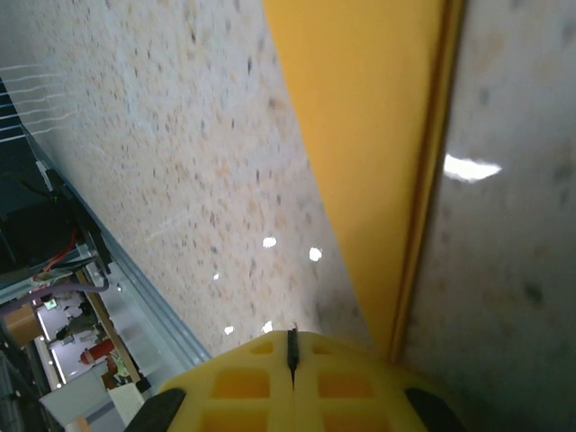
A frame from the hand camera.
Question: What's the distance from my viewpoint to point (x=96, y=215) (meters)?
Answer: 0.336 m

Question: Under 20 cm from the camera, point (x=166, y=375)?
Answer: no

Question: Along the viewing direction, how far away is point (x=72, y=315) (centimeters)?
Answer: 467.7 cm

